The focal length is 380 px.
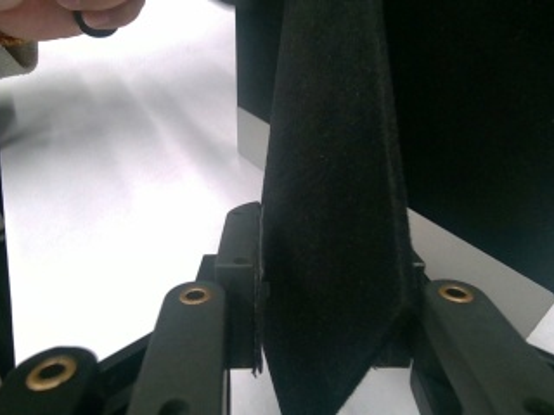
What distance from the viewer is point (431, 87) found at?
118 millimetres

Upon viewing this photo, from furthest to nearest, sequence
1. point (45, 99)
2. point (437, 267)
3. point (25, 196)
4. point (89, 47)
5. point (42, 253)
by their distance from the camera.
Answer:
point (89, 47) → point (45, 99) → point (25, 196) → point (42, 253) → point (437, 267)

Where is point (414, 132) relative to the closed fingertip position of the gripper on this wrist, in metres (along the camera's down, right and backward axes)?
(-0.032, 0.040, -0.016)

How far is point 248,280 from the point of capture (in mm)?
74

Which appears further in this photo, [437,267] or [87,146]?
[87,146]

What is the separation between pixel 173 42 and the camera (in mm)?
331

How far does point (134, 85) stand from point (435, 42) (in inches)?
9.73

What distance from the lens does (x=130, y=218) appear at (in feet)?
0.652

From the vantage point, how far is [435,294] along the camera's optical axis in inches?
2.73

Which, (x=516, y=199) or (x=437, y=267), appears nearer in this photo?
(x=516, y=199)

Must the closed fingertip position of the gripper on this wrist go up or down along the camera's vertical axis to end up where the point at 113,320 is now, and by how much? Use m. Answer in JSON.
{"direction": "down", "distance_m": 0.042}

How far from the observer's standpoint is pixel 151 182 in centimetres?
21.4

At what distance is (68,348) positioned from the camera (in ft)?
0.196

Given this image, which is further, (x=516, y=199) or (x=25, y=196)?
(x=25, y=196)

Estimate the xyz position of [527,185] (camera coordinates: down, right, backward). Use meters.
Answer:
(-0.006, 0.071, -0.108)

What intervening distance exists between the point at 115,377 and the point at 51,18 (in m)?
0.225

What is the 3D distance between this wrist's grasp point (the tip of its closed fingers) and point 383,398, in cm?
6.3

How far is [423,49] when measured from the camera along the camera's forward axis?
116mm

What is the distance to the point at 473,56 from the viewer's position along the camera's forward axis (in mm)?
106

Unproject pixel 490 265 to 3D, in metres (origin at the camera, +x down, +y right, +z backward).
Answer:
(0.019, 0.071, -0.126)

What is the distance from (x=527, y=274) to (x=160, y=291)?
13.9 cm

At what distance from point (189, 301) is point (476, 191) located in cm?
9.7

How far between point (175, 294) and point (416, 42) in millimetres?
103

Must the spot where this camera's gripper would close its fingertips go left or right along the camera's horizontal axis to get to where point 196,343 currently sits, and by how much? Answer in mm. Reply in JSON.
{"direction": "left", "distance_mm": 19}

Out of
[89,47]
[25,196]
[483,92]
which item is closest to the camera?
[483,92]

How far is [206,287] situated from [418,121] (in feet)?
0.305

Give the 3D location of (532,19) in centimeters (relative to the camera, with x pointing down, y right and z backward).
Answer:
(-4.6, 6.2, -9.2)
